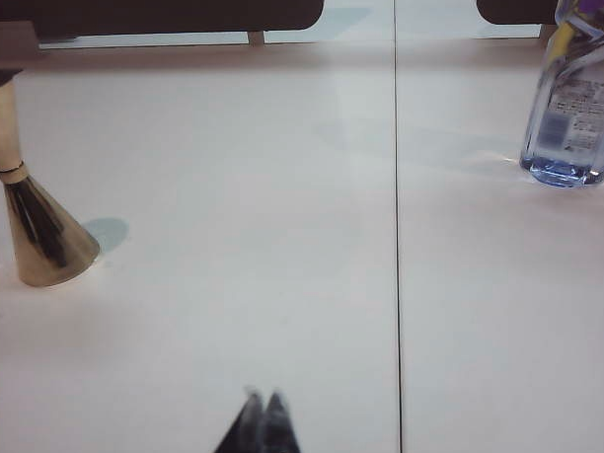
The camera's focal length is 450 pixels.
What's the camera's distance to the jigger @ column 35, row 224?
279 mm

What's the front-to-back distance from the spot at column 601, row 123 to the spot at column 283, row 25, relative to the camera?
319 mm

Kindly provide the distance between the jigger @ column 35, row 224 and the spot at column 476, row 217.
292 mm

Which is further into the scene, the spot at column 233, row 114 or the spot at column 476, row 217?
the spot at column 233, row 114

